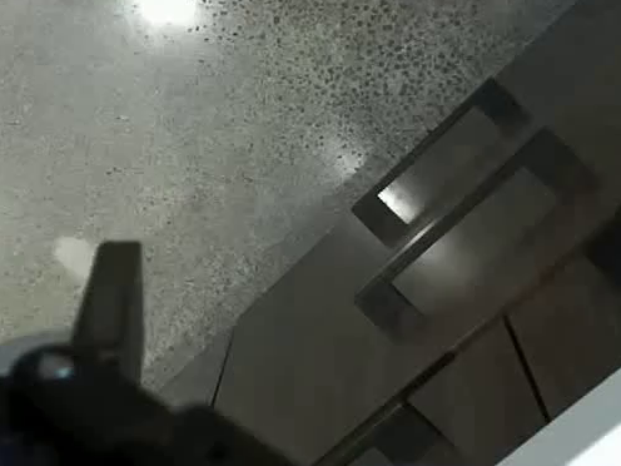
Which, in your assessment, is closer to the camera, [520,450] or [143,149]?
[520,450]

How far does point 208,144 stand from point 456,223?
21.53 inches

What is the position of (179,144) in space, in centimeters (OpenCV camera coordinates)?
(-18.9, -12.7, 130.3)

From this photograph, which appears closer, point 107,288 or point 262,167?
point 107,288

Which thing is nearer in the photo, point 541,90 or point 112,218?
point 541,90

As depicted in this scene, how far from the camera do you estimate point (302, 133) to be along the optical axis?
4.232ft

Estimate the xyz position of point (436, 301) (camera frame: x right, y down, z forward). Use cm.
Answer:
(9.7, 5.3, 74.3)

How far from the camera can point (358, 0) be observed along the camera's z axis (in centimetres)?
123.2

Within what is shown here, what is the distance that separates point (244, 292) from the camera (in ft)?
4.453

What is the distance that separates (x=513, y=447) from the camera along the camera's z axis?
521 mm

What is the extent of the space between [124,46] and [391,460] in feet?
2.746

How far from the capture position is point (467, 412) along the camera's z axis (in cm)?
58.5

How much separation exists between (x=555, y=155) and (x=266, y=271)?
650 millimetres

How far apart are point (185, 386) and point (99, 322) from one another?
47.91 inches

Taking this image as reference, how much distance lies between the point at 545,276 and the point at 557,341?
70mm

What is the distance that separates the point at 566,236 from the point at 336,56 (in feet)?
2.257

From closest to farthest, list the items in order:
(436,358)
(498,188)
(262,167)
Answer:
(436,358) < (498,188) < (262,167)

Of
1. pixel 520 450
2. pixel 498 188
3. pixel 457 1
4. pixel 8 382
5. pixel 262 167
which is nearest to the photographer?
pixel 8 382

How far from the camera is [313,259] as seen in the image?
1.218 meters

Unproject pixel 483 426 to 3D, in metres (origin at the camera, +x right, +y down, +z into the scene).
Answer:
(0.100, 0.112, 0.561)

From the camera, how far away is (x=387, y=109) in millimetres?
1271

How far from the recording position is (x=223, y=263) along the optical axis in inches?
53.10

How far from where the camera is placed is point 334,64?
1.260m
